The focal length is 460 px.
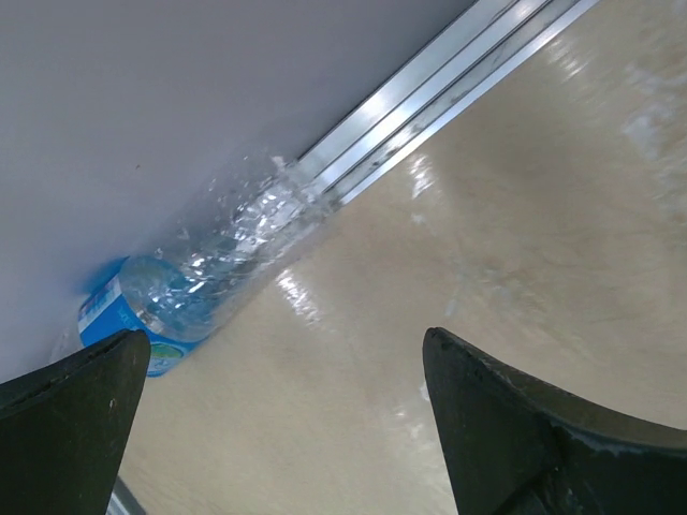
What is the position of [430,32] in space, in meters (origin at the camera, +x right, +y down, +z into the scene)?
(0.042, -0.108, 0.227)

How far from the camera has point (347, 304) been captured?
0.261 metres

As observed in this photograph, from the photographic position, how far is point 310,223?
24.4 centimetres

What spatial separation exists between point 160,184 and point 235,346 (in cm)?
12.3

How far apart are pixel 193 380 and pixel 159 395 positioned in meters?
0.031

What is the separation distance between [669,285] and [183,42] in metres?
0.231

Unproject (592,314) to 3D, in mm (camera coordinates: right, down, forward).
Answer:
(120, 28, 234)

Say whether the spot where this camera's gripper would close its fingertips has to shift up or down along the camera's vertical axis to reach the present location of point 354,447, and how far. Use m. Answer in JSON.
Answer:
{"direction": "down", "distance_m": 0.088}

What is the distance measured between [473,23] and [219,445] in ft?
0.936

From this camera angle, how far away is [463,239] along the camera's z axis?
241mm

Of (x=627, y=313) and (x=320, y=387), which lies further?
(x=320, y=387)

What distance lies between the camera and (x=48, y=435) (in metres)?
0.086

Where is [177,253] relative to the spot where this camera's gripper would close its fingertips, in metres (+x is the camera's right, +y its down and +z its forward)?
(-0.064, -0.027, 0.079)

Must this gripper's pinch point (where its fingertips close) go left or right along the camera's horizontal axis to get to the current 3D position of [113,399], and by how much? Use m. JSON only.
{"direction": "left", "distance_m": 0.041}

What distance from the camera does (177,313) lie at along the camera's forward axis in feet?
0.749

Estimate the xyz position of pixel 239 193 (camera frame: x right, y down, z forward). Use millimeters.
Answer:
(-50, -31, 220)

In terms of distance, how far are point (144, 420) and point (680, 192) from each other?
0.333 metres

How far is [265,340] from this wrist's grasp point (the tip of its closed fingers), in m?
0.134

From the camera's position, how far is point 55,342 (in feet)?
0.885

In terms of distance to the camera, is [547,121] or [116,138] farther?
[547,121]

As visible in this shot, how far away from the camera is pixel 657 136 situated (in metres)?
0.215

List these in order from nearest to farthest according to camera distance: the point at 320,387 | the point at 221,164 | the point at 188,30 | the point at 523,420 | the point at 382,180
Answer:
the point at 523,420
the point at 188,30
the point at 221,164
the point at 382,180
the point at 320,387

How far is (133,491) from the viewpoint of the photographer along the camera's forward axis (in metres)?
0.321

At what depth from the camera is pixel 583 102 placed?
0.219m

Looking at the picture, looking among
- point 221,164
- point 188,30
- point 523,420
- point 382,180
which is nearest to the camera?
point 523,420

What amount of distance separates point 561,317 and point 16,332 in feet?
0.920
